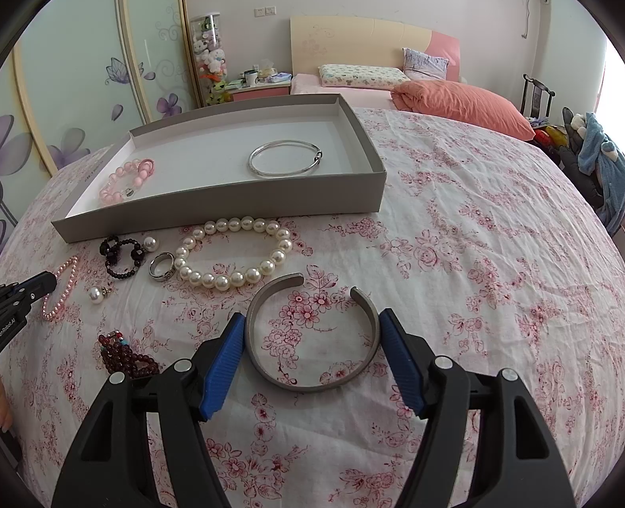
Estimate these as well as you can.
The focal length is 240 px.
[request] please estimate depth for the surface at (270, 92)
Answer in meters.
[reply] About 1.529 meters.
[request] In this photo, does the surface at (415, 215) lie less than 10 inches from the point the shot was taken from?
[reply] Yes
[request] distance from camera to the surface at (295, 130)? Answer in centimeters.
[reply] The depth is 26.2 centimeters.
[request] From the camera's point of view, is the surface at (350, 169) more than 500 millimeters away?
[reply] No
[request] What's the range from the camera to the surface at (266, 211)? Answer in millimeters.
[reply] The depth is 164 millimeters.
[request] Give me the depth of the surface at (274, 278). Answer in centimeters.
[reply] It's about 14.2 centimeters away.
